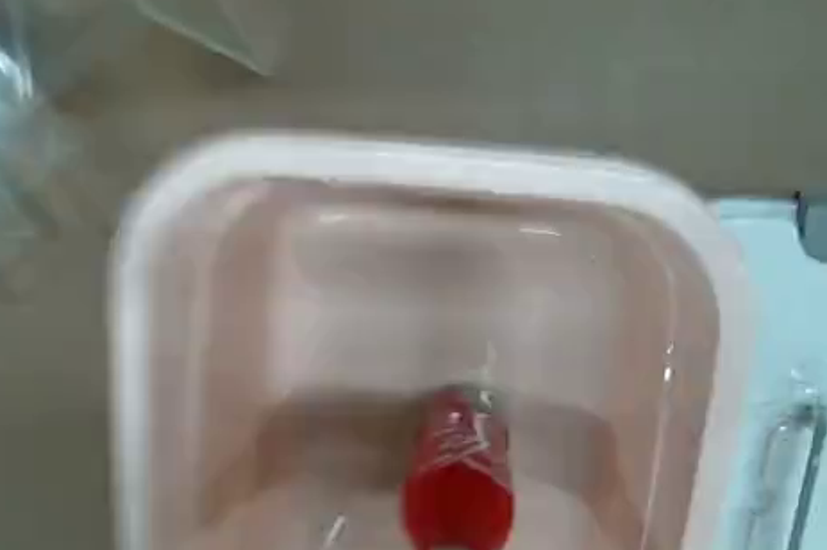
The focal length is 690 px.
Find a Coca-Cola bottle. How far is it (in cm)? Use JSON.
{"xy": [461, 493], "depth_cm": 29.1}
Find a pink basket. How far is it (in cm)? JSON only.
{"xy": [424, 158], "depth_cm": 24.0}
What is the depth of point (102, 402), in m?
0.439
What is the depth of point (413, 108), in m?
0.373
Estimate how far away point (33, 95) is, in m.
0.395
